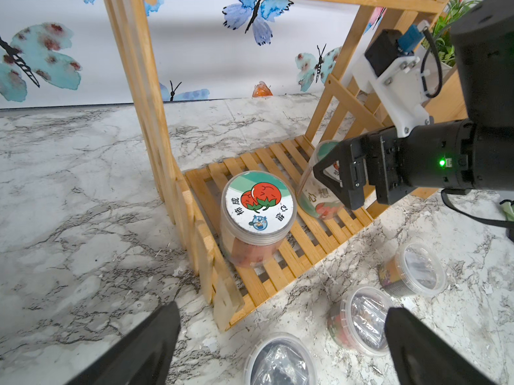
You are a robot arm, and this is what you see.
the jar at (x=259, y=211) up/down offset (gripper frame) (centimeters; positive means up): -3.4
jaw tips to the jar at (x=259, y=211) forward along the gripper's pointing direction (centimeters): 13.6
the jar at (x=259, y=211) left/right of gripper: left
